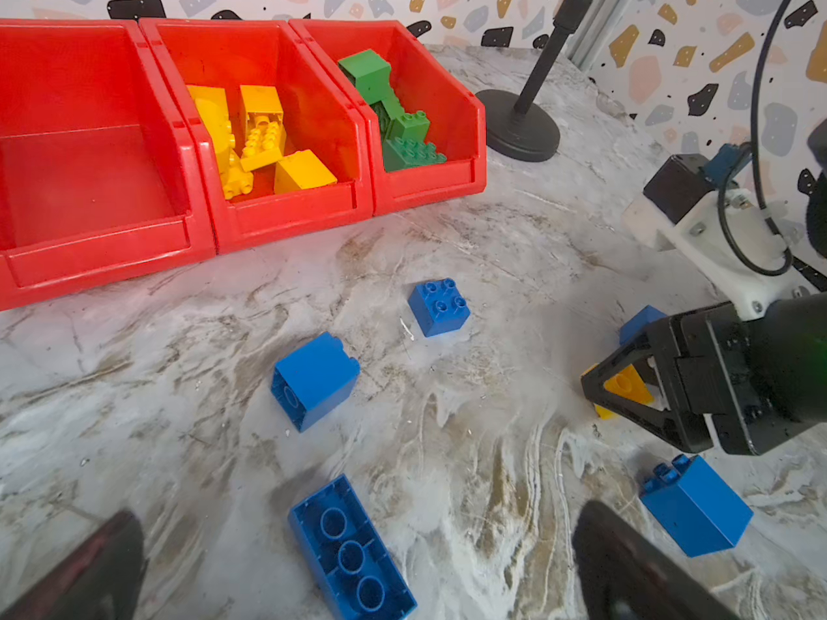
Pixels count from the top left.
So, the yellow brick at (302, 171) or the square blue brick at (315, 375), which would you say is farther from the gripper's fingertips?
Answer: the yellow brick
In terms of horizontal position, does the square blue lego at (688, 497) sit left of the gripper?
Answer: nope
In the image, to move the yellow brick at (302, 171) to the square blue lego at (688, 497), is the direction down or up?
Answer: down
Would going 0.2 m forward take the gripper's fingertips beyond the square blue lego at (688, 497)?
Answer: yep
